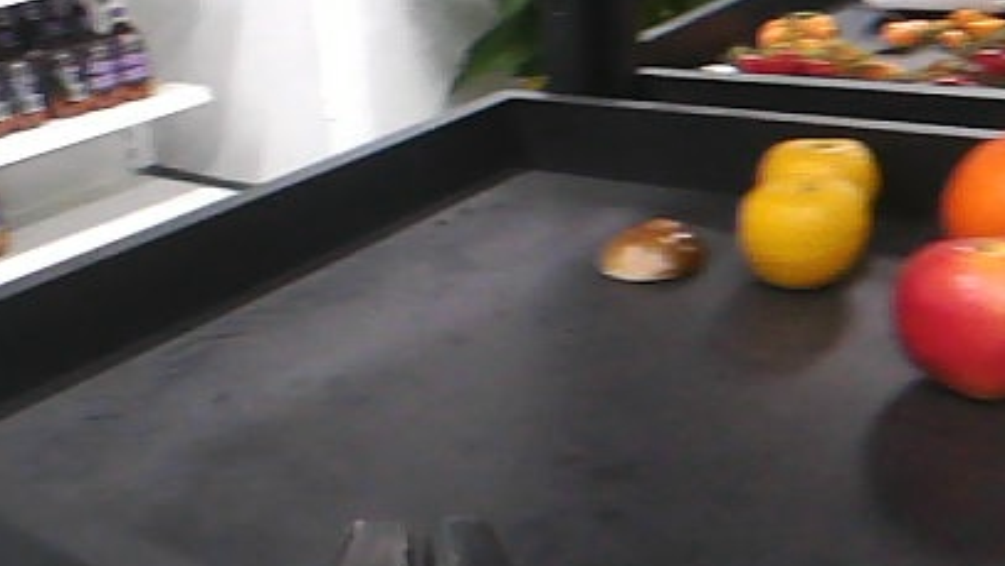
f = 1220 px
Which way does the lemon at [801, 223] travel if it's shoved inward, toward the photo's middle, right or left?
A. left
B. right
Answer: A
If the frame were rotated by one half-turn, where would the red apple at [993, 315] sit relative to the lemon at [801, 223], left or right?
A. right
B. left
Answer: B
Would turning the camera to the left make the red apple at [993, 315] drift toward the edge of the frame?
A. no
B. yes
Answer: B
